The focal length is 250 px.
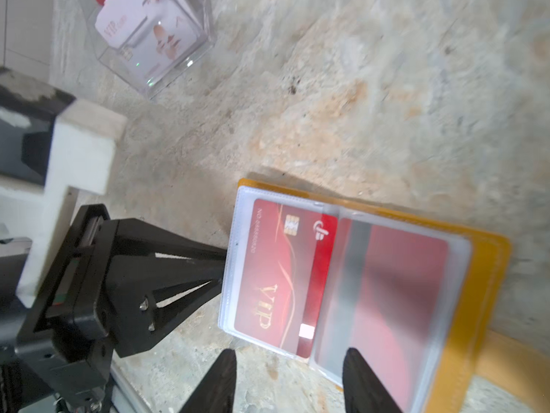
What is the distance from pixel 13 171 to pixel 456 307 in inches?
7.66

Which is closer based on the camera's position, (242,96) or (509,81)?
(509,81)

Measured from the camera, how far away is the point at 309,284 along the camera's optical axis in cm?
14.6

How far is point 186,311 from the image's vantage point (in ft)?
0.56

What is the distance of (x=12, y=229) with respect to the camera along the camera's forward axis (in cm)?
12.1

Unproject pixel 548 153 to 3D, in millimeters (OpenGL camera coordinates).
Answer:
(115, 21, -100)

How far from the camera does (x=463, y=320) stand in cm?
10.9

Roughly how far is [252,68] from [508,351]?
21.9 cm

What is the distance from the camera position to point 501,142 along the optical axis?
0.11 m

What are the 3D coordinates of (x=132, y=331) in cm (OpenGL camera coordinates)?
(-8.5, -7.0, -14.9)

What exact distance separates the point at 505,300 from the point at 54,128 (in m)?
0.20

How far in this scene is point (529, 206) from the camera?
0.337ft

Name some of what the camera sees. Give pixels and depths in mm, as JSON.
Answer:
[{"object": "credit cards", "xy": [280, 274], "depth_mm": 152}]

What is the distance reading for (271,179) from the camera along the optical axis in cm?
18.3

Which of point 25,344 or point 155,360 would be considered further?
point 155,360

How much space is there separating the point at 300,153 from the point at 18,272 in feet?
0.56

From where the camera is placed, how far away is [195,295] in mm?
173
